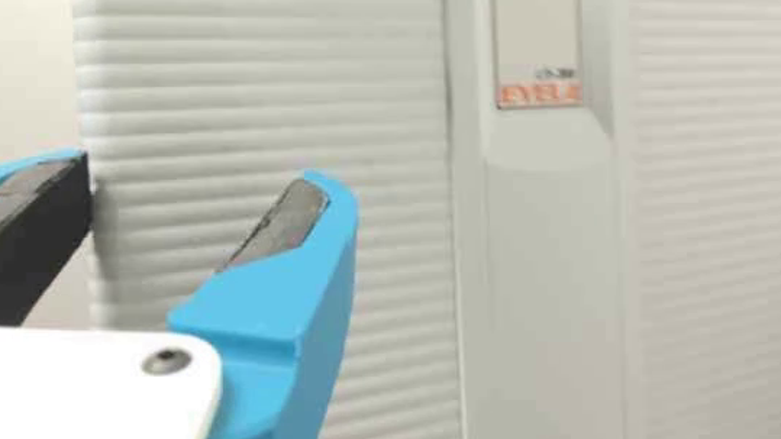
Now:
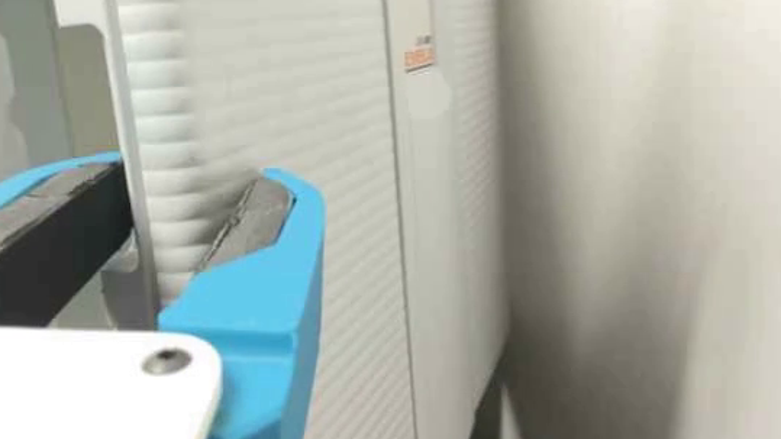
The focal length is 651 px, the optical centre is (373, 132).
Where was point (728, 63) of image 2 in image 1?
out of view
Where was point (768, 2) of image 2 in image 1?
out of view
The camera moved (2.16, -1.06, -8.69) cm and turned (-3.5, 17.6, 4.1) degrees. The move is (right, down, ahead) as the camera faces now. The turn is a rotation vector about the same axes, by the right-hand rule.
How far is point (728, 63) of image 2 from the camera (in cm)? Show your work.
Same point in image 1: out of view, so can't triangulate
Estimated depth ≈ 33.7 cm
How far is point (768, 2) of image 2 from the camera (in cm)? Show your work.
Same point in image 1: out of view, so can't triangulate
Estimated depth ≈ 32.2 cm
